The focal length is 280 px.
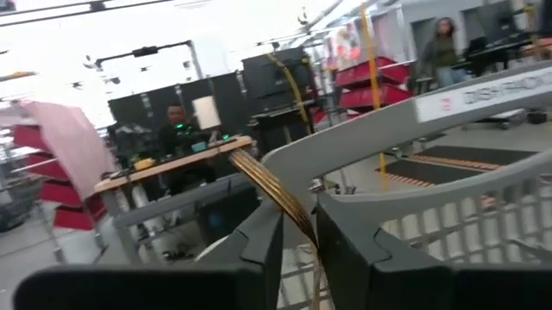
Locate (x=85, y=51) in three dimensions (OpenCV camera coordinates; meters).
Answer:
(-1.894, -1.052, 2.719)

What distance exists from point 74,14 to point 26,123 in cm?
116.7

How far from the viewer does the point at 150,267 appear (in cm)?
3.5

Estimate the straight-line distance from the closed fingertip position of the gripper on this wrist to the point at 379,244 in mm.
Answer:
47

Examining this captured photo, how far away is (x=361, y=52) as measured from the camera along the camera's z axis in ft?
10.67

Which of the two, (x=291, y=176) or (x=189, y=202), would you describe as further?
(x=189, y=202)

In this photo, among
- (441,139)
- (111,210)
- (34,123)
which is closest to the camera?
(111,210)

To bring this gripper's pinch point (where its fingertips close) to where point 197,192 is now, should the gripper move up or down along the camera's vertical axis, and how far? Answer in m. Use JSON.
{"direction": "down", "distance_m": 0.252}

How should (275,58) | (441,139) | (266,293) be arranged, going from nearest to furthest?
(266,293) < (275,58) < (441,139)

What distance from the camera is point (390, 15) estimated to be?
315.0 cm

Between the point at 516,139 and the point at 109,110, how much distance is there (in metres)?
3.98

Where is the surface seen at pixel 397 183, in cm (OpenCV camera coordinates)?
(107.5, 23.4, 252.1)

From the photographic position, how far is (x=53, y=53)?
105.90 inches

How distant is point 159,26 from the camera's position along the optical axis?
2.78 meters

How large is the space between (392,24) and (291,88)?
164.6 cm

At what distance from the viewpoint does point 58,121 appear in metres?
2.86

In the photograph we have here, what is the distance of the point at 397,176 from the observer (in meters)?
2.67

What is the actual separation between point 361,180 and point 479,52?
2.11m

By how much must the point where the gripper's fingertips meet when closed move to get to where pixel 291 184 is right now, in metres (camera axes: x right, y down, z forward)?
(-0.004, -0.006, 0.023)

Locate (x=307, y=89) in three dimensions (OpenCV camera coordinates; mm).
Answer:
(260, -614, 2488)

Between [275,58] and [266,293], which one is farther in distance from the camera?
[275,58]

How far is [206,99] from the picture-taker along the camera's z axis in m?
2.26

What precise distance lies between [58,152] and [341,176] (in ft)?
9.71

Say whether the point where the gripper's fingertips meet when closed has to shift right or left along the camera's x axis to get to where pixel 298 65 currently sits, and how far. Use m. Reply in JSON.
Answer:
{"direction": "right", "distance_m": 0.169}

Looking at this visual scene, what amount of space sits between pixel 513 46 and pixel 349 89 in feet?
6.15

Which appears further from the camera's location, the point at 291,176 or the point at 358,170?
the point at 358,170

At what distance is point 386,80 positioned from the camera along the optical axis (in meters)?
3.15
